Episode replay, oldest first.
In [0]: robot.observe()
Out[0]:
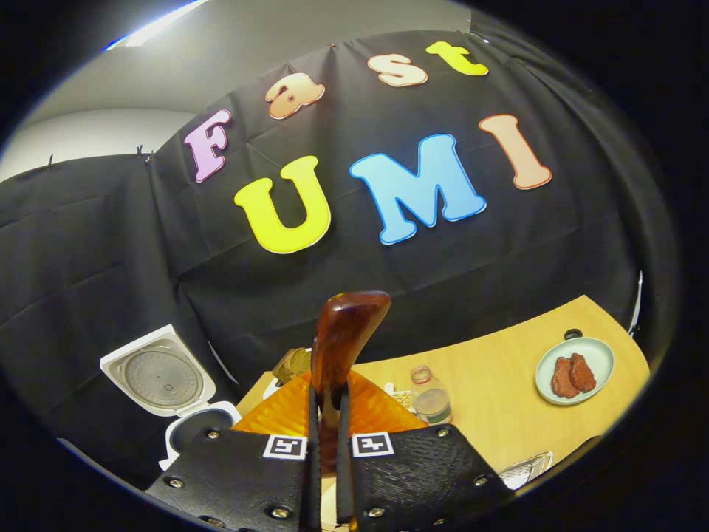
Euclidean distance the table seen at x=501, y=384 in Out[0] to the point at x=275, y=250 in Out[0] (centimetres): 79.2
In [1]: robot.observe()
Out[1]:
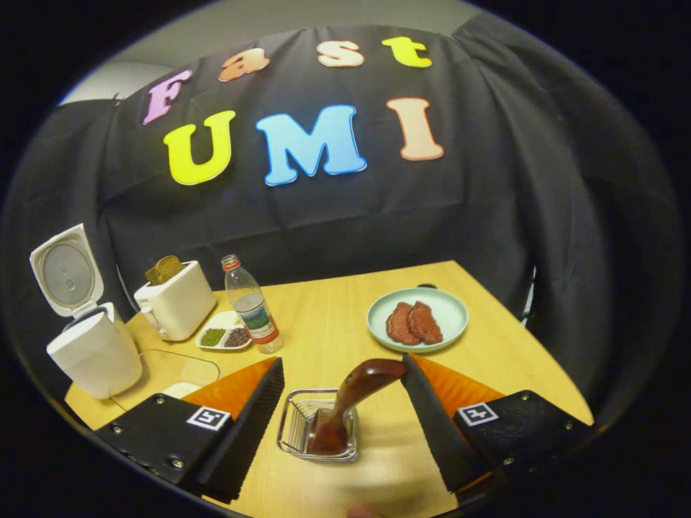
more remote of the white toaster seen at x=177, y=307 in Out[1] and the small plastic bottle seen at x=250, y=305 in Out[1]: white toaster
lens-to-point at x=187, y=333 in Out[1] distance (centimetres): 45.9
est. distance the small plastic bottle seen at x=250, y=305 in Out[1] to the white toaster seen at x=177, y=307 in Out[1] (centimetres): 26.1
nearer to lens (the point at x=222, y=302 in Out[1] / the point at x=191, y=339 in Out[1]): point at x=191, y=339 in Out[1]
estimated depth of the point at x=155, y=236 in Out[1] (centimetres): 73.7
